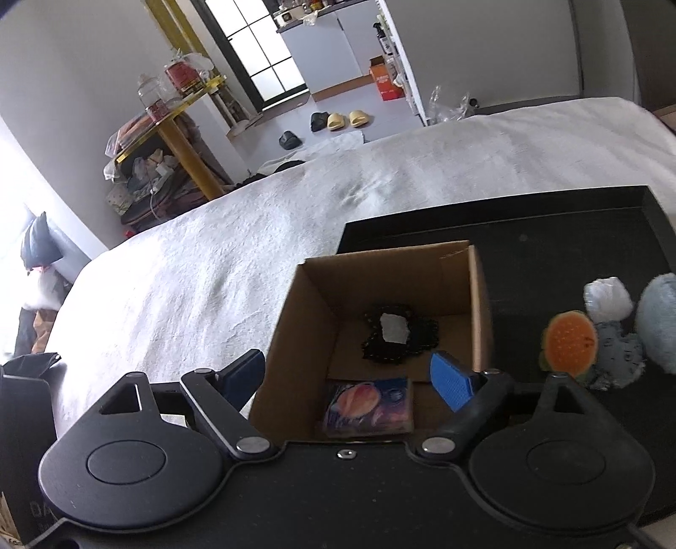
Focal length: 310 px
When the spot at (156, 355) and the spot at (202, 151) are compared by camera distance, the farther is the spot at (202, 151).
From the lens, the spot at (224, 247) is about 532 millimetres away.
In this photo, of the spot at (432, 318) and the spot at (349, 243), the more distant one is the spot at (349, 243).
Between the spot at (449, 275) and the spot at (248, 68), the one lying at greater depth is the spot at (248, 68).
The distance of the spot at (432, 318) from the spot at (224, 247) is about 402 millimetres.
